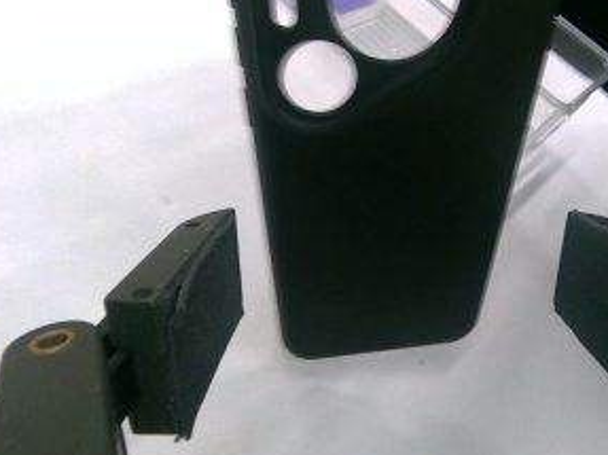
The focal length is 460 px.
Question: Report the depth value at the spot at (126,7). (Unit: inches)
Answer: 11.4 inches.

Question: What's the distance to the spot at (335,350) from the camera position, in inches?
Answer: 6.7 inches.

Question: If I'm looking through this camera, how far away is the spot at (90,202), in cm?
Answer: 21.2 centimeters.

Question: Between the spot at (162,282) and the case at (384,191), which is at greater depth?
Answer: The case at (384,191).

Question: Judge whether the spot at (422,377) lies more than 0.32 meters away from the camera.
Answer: No.

